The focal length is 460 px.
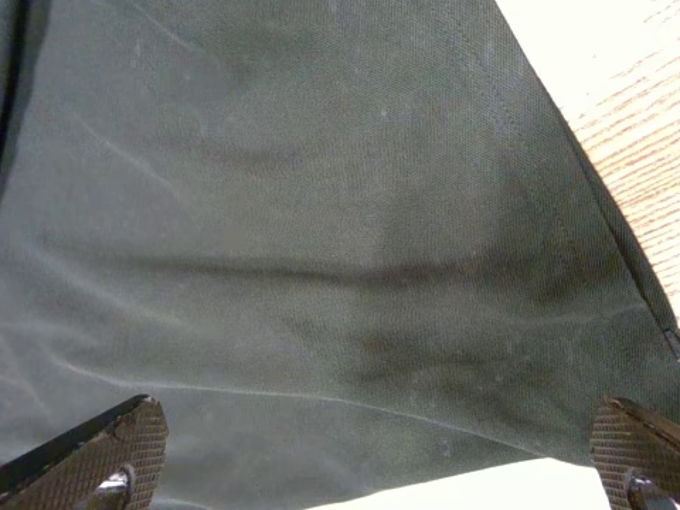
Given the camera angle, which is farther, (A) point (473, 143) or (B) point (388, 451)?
(B) point (388, 451)

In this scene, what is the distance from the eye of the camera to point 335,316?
8.54 inches

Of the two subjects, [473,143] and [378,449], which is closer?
[473,143]

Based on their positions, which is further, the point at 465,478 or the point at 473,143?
the point at 465,478

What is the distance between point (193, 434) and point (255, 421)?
0.161 ft

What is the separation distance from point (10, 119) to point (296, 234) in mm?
172

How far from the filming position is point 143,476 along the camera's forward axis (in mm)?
92

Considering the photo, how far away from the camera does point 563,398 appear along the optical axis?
0.612ft

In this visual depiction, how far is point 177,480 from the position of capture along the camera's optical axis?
0.301 meters

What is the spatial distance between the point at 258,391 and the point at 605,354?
0.170 meters

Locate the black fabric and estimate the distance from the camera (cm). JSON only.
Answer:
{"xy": [326, 213], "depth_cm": 20.2}

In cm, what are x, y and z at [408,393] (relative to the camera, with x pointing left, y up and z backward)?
(-3.3, -6.5, -21.5)

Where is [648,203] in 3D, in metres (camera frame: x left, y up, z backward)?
(-0.109, 0.018, -0.152)

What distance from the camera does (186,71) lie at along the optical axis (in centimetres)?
20.7

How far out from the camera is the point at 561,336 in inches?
7.03

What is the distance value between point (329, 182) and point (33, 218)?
0.186 m

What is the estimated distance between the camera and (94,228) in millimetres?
258

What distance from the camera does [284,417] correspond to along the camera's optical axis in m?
0.250
